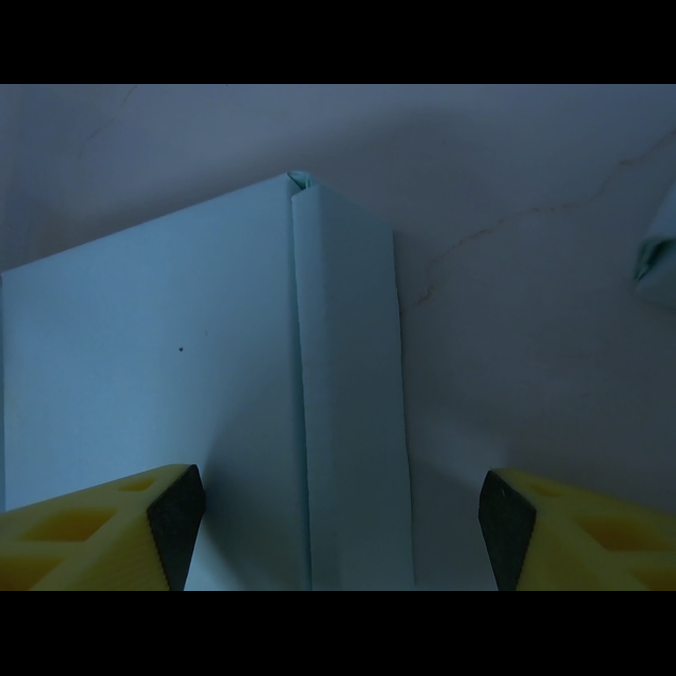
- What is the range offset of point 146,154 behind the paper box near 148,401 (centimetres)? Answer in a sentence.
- The gap is 6.3 centimeters.
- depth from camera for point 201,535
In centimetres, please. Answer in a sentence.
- Point 201,535 sits about 10.1 centimeters away.
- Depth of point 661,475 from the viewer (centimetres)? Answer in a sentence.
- I'd estimate 8.6 centimeters.
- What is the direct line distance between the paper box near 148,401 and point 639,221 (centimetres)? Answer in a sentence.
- They're about 12.5 centimeters apart.
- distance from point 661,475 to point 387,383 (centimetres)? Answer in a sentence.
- My estimate is 6.1 centimeters.
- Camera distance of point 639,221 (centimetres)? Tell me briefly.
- 8.8 centimeters, roughly.
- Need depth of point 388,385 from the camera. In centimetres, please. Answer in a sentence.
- It's roughly 10.7 centimeters from the lens.
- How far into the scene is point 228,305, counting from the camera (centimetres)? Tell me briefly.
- 9.6 centimeters or so.
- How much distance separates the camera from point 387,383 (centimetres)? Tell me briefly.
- Close to 10.7 centimeters.
